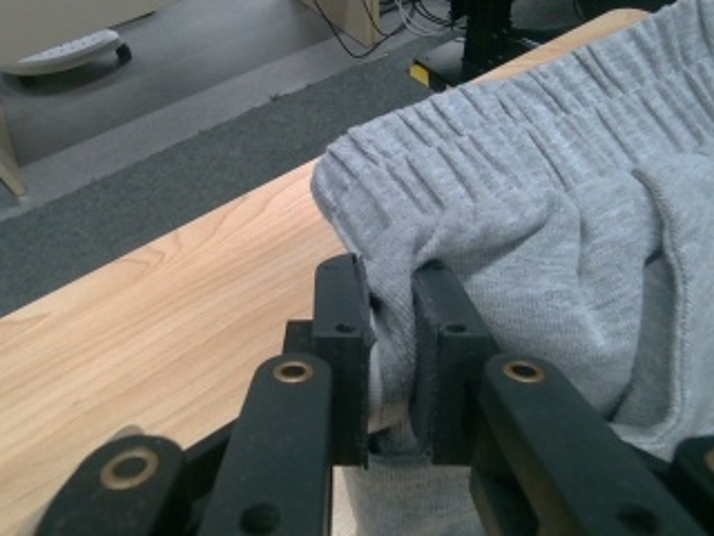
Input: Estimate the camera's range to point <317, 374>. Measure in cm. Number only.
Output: 7.2
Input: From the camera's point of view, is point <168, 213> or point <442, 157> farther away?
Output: point <168, 213>
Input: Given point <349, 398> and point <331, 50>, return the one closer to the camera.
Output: point <349, 398>
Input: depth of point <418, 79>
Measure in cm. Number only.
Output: 145.5
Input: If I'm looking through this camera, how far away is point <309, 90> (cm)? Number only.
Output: 145.6
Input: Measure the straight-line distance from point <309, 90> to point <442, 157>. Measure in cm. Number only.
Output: 140.7
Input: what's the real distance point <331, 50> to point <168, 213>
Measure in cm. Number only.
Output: 80.3
